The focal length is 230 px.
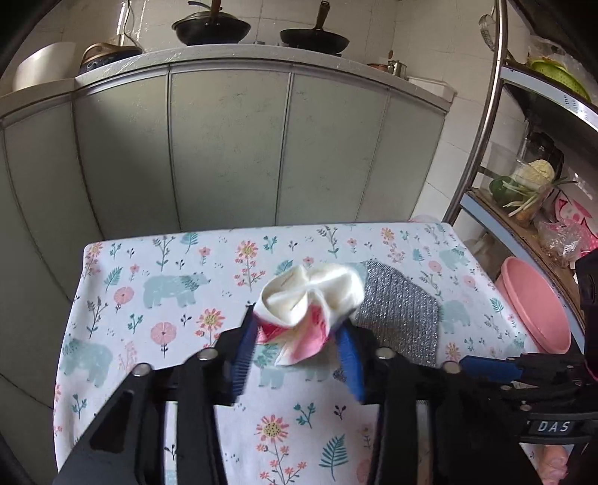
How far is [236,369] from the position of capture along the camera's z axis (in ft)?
0.24

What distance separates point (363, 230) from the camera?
0.28 m

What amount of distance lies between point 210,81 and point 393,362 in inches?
31.05

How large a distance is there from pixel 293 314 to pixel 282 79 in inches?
30.14

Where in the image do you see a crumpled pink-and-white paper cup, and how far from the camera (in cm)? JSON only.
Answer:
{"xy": [310, 299], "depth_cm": 10.4}

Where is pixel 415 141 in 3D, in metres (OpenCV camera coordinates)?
(0.541, -0.513, 0.865)

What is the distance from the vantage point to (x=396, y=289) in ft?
0.68

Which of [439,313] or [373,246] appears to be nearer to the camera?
[439,313]

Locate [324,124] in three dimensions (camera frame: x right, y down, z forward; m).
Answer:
(0.101, -0.468, 0.736)

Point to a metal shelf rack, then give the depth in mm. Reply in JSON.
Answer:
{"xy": [482, 149], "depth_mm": 403}

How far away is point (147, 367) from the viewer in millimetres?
64

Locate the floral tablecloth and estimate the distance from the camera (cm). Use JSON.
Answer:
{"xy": [157, 257], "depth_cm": 20.0}

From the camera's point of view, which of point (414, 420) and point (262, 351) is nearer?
point (414, 420)

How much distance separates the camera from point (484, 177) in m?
0.43

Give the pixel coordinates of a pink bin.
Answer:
(535, 310)

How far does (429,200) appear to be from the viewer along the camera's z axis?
1.04 m

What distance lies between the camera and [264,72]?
557 mm

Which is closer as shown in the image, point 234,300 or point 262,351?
point 262,351

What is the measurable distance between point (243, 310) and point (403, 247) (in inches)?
8.28

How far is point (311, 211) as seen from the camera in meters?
0.99

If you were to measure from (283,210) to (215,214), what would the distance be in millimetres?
278
